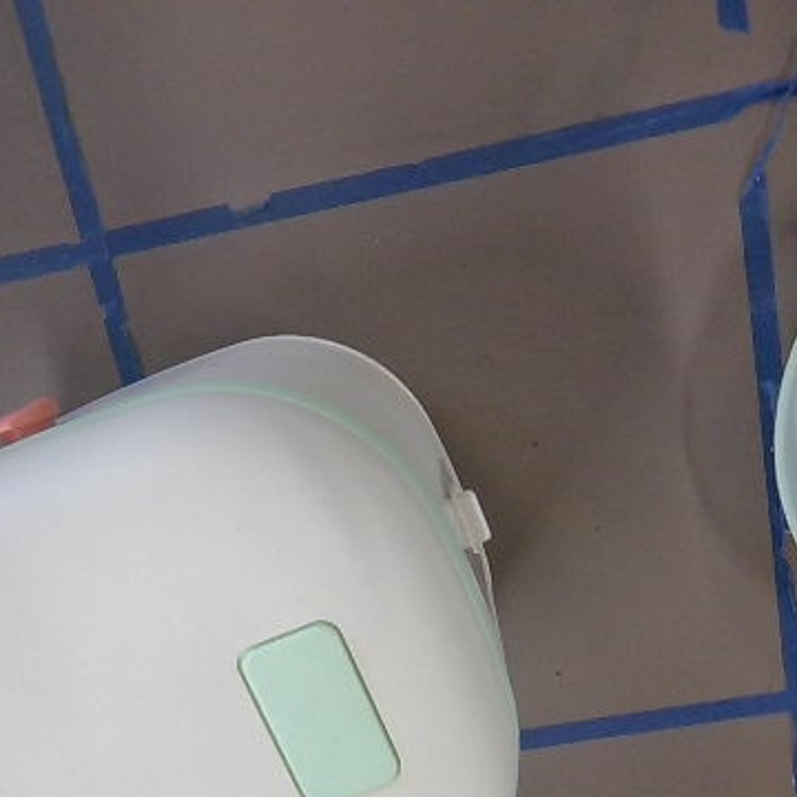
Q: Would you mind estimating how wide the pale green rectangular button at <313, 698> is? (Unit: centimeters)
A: 2.5cm
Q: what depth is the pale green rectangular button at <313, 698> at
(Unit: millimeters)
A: 240mm
